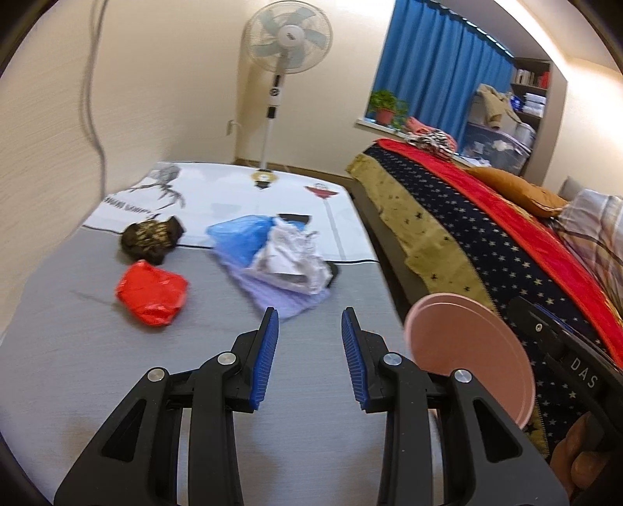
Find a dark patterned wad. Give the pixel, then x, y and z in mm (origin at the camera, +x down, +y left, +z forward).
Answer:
(150, 237), at (-21, 195, 243)

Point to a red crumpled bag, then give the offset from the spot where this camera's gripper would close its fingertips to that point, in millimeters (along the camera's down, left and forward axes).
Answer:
(152,297), offset (5, 147, 54)

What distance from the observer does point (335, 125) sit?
1.395 m

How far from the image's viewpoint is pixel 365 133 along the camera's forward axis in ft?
4.765

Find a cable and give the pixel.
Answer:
(88,97)

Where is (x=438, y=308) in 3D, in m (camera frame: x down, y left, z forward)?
(0.085, -0.200, 0.335)

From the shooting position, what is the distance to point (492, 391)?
27.0 centimetres

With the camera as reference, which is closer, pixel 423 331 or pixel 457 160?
pixel 423 331

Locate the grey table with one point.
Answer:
[97,369]

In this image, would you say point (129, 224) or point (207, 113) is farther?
point (207, 113)

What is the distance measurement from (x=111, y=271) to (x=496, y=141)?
2611 mm

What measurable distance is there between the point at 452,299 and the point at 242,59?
1364mm

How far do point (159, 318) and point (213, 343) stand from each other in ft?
0.184

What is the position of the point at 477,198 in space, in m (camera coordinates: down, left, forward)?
(-0.126, -0.374, 0.436)

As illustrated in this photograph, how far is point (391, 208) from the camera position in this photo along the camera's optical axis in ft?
2.513

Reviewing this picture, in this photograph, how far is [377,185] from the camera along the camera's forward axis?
35.70 inches

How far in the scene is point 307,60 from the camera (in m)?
0.933

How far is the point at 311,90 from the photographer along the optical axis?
122.9 centimetres

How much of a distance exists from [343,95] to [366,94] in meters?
0.156

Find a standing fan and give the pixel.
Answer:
(288, 39)

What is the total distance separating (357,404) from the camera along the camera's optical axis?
0.172 meters

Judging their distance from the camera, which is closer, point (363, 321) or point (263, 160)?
point (363, 321)
